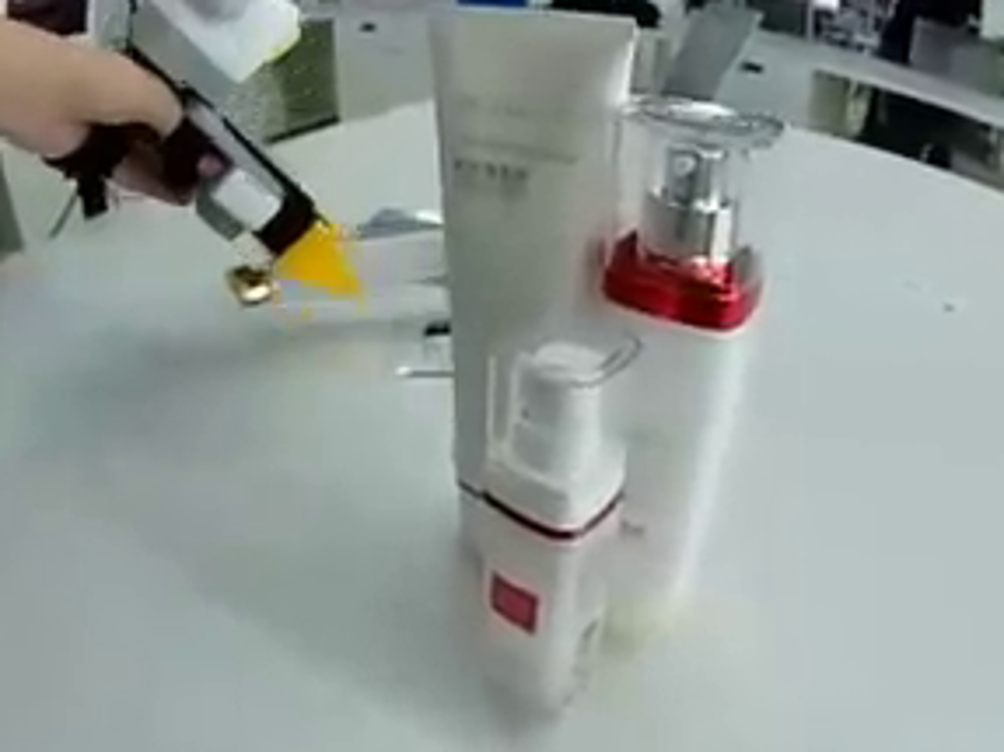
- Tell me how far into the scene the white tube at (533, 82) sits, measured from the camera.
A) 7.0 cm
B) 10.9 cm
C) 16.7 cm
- C
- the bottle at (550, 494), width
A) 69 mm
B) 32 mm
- B
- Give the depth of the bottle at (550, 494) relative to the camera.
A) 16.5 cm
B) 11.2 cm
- A
